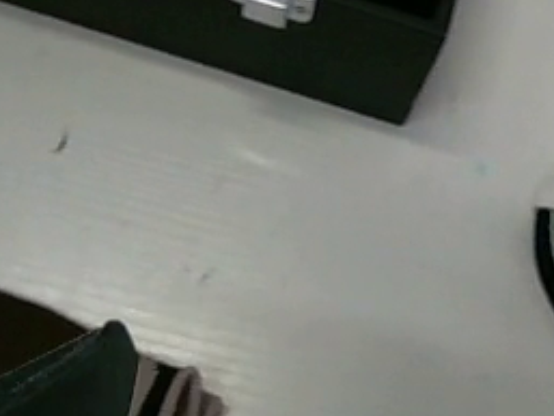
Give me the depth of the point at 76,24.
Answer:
Depth: 14.7 inches.
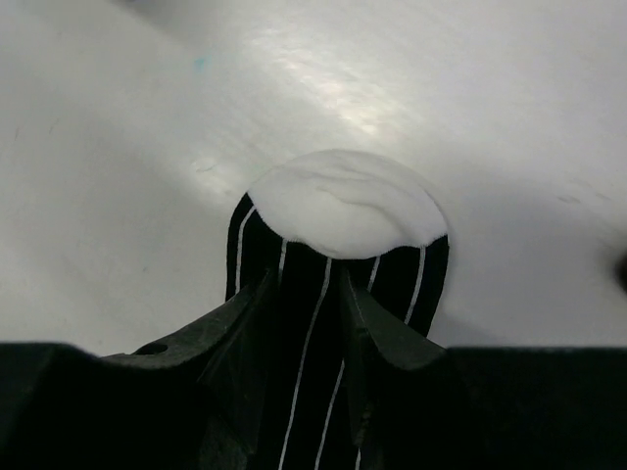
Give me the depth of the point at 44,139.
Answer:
Depth: 6.8 inches.
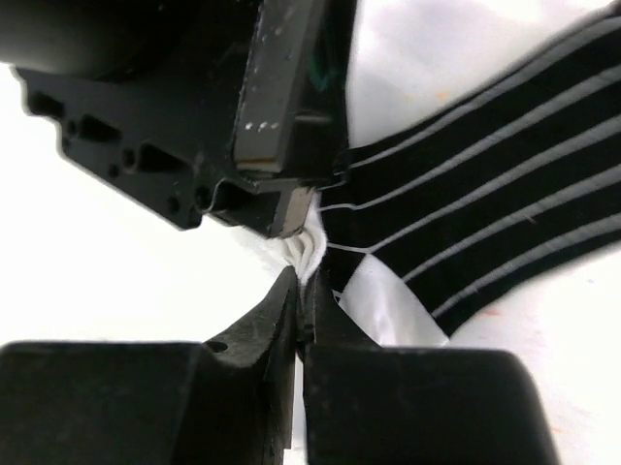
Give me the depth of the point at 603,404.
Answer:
Depth: 5.8 inches.
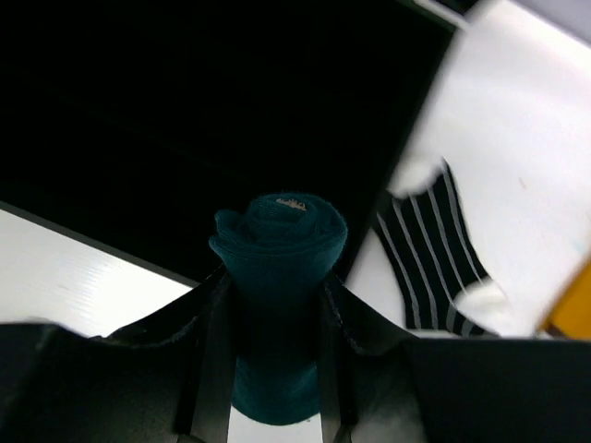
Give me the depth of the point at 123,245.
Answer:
Depth: 9.9 inches.
